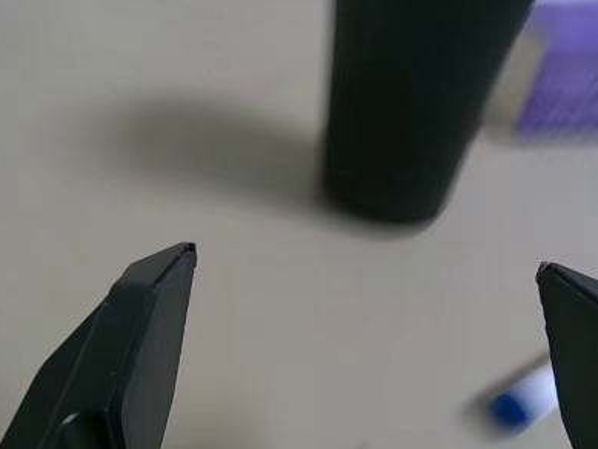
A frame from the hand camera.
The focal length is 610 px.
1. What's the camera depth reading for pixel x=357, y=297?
0.242 meters
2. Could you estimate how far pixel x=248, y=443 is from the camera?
0.190 meters
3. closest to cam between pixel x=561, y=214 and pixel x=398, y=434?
pixel x=398, y=434
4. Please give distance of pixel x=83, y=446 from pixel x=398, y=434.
0.140 meters
